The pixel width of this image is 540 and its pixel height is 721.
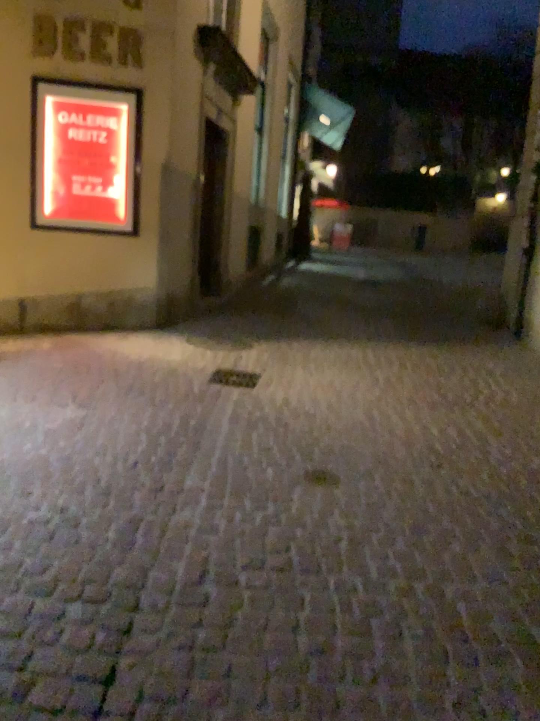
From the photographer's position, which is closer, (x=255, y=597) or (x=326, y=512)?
(x=255, y=597)

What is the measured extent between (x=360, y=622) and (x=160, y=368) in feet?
10.6

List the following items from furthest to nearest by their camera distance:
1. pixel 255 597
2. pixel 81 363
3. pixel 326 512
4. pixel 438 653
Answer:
pixel 81 363 → pixel 326 512 → pixel 255 597 → pixel 438 653

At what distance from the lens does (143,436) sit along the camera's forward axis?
349 centimetres

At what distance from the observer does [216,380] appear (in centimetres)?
478

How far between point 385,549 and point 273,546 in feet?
1.51

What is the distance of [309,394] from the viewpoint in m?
4.60

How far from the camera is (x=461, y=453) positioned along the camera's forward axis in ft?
11.7

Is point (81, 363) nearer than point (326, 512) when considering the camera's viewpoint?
No

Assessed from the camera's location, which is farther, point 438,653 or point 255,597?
point 255,597

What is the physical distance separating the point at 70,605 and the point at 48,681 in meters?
0.32

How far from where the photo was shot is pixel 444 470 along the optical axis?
3.31 m

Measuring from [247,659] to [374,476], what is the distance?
1.53m

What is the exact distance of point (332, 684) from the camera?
68.4 inches

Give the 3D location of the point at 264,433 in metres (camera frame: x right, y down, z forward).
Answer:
(-0.03, 0.50, 3.73)

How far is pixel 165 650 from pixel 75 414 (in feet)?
6.97

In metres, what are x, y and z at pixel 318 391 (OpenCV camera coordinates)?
(0.38, 0.30, 4.68)

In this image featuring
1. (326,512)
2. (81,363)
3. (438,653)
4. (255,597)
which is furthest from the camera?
(81,363)

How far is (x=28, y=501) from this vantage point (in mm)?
2578

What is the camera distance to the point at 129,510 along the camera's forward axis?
8.62 feet

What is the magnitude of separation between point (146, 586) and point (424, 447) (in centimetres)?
205

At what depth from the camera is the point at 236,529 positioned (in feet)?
8.38

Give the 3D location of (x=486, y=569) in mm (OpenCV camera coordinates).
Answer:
(850, 844, 2367)
